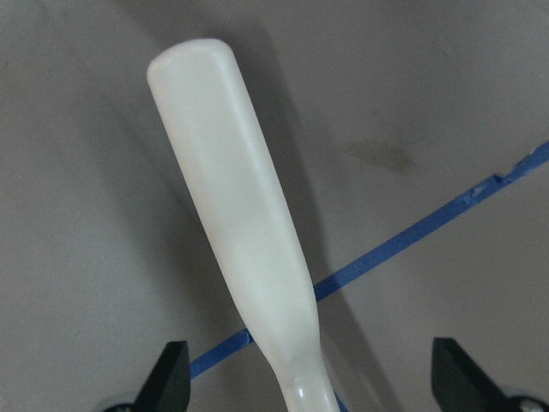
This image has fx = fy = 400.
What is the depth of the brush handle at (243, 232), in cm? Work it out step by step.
Physical span: about 3.9 cm
Opposite edges: (210, 245), (290, 215)
Span in pixels = sqrt((290 - 210)^2 + (245 - 215)^2) = 85 px
Depth = focal length * physical span / span in pixels = 400 * 3.9 / 85 = 18.4 cm
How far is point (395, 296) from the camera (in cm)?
23.9
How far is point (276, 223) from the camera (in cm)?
17.5
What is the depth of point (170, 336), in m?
0.245
